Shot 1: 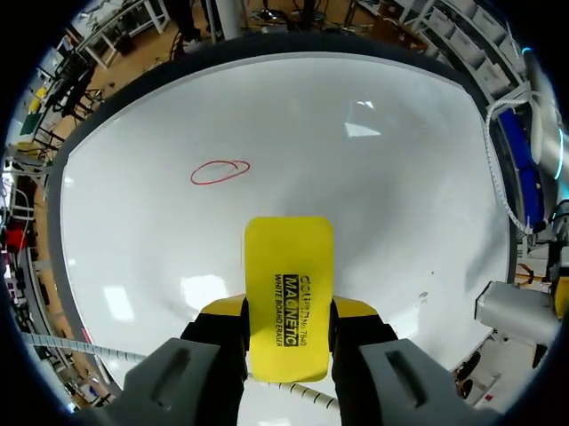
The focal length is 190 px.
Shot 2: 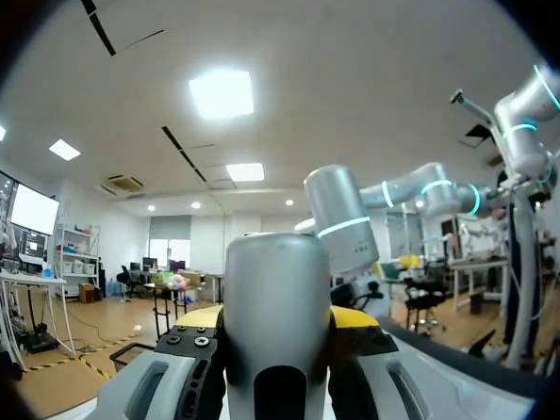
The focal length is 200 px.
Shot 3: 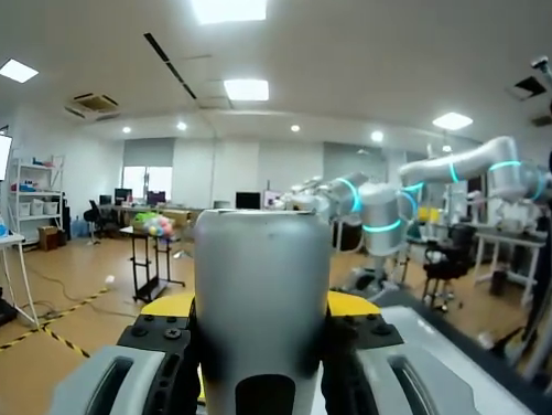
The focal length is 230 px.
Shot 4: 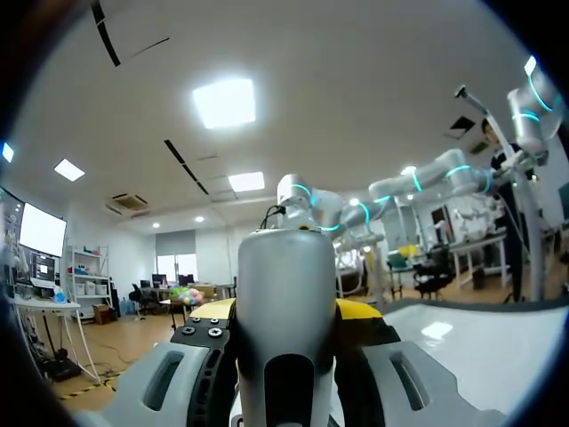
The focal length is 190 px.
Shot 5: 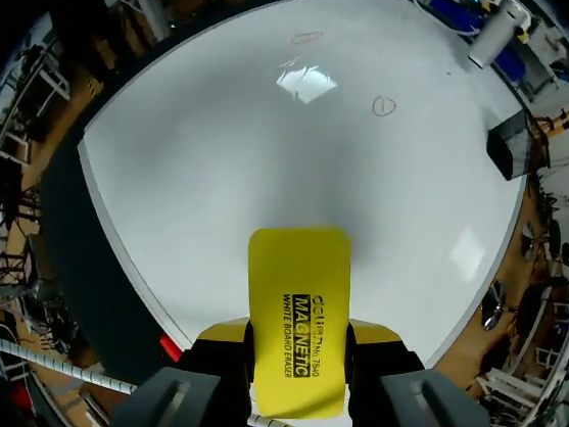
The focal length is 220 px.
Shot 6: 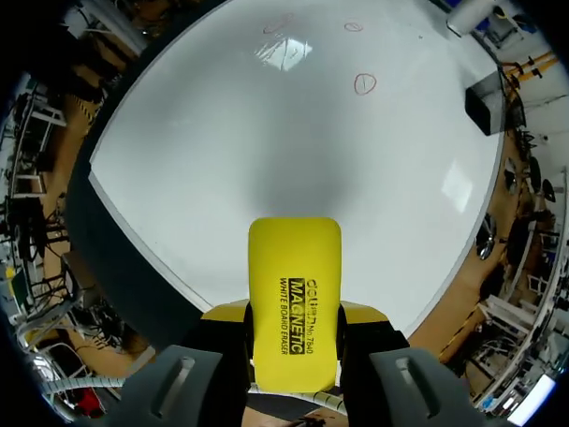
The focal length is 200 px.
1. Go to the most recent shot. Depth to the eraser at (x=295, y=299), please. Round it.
Its depth is about 9 centimeters.
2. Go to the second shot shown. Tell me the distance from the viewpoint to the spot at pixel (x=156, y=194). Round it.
Roughly 402 centimeters from the viewpoint.
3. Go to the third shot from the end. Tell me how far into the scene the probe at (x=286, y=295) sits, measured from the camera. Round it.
Close to 8 centimeters.
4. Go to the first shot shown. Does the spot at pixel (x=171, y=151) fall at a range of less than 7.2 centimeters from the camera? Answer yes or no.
no
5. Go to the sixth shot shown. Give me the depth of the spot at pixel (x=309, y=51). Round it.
Close to 19 centimeters.
